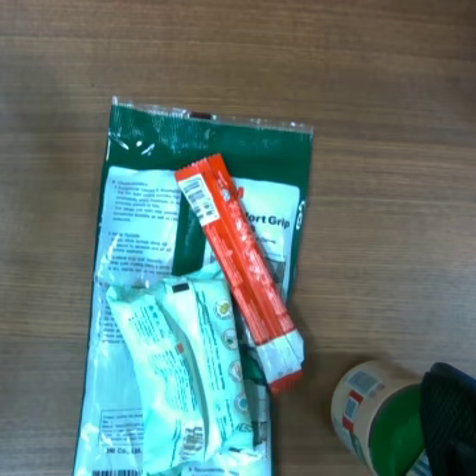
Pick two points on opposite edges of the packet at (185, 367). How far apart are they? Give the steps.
Actual size ≈ 6.3 cm
Opposite edges: (136, 378), (239, 356)
Size in pixels = sqrt((239 - 136)^2 + (378 - 356)^2) = 105 px
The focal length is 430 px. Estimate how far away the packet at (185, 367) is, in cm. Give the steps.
Depth = focal length * actual size / size in pixels = 430 * 6.3 / 105 = 25.8 cm
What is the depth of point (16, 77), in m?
0.29
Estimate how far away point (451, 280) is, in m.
0.31
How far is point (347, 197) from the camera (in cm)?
30.8
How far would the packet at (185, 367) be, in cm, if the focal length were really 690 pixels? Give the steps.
Depth = focal length * actual size / size in pixels = 690 * 6.3 / 105 = 41.4 cm
